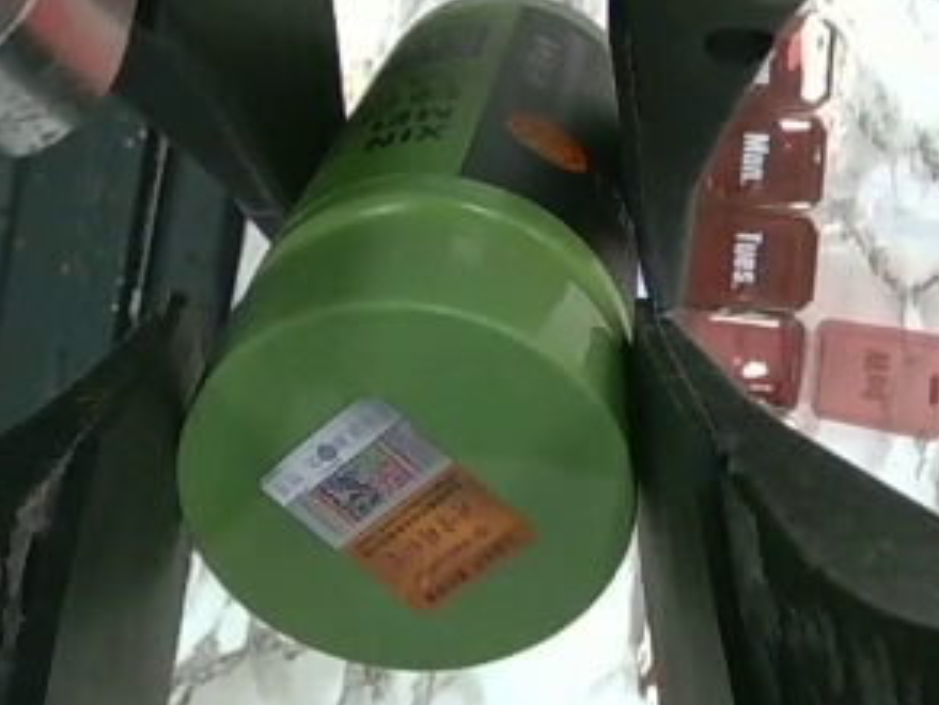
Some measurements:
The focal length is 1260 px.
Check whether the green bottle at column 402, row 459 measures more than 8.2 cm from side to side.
No.
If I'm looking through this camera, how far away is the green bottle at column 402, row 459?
The depth is 13.1 cm.
